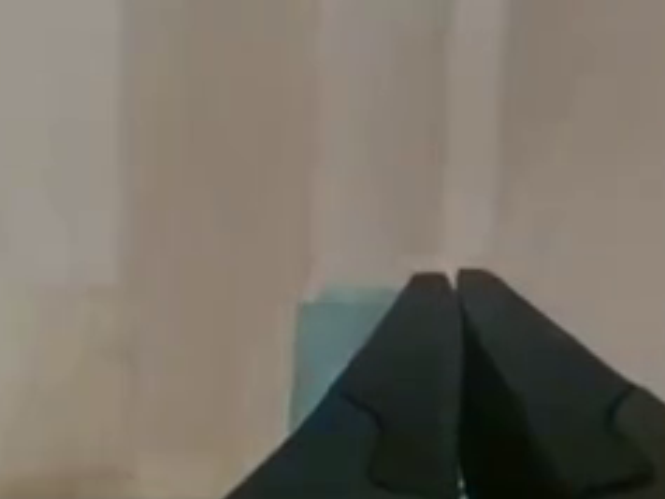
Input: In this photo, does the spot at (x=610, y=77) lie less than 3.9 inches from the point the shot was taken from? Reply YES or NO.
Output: NO
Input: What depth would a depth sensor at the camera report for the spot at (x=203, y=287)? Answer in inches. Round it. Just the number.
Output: 9
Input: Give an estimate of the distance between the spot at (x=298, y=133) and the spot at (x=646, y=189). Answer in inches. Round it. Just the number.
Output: 3
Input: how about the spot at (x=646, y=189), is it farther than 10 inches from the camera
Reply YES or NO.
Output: NO
